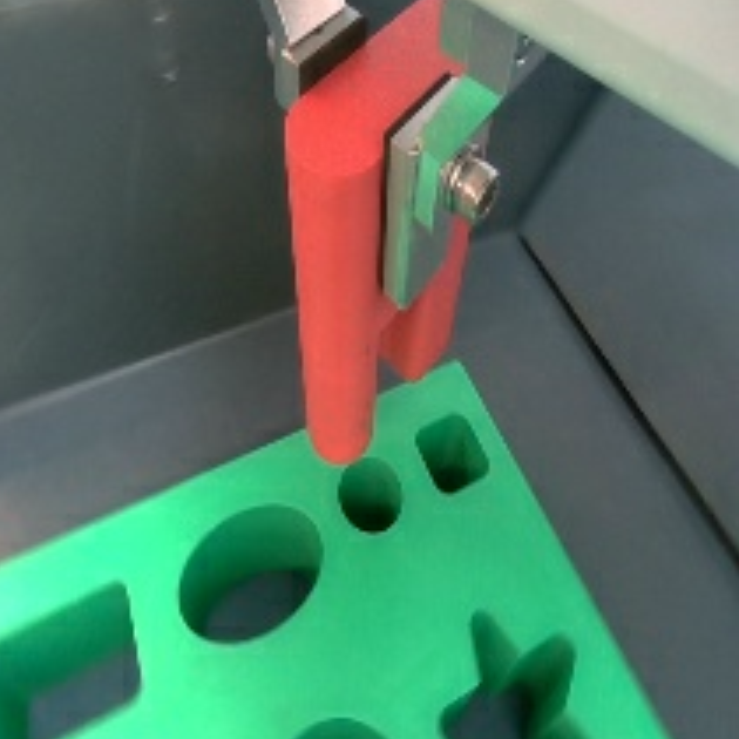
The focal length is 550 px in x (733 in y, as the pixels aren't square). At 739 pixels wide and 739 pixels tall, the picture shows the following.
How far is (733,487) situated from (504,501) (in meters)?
0.138

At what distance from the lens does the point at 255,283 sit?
31.9cm

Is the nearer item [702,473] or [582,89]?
[702,473]

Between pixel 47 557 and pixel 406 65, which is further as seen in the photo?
pixel 47 557

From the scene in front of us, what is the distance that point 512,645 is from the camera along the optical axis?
0.209m

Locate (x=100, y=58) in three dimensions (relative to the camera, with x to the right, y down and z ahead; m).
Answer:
(-0.119, -0.104, 0.232)

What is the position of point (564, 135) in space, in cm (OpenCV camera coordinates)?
(13.0, -11.8, 37.0)

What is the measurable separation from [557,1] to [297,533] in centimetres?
19.3

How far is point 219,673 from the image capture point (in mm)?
191

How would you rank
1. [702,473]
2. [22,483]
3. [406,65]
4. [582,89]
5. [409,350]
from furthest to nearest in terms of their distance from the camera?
1. [582,89]
2. [702,473]
3. [22,483]
4. [409,350]
5. [406,65]

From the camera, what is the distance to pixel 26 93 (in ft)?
0.732

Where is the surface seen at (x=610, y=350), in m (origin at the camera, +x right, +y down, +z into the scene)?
(0.143, -0.009, 0.335)

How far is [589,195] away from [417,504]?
0.214 m

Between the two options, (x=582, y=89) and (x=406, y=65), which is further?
(x=582, y=89)

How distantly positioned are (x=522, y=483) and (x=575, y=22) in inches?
7.28

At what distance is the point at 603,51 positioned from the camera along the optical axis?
0.072 metres

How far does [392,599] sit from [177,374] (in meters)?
0.165

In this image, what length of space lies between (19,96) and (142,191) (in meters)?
0.061

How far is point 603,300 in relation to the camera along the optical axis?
1.118ft

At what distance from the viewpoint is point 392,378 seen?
1.055 feet

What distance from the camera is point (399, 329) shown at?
18.4 cm

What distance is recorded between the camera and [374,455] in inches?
9.34

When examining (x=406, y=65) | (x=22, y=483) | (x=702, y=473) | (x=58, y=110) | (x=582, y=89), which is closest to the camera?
(x=406, y=65)
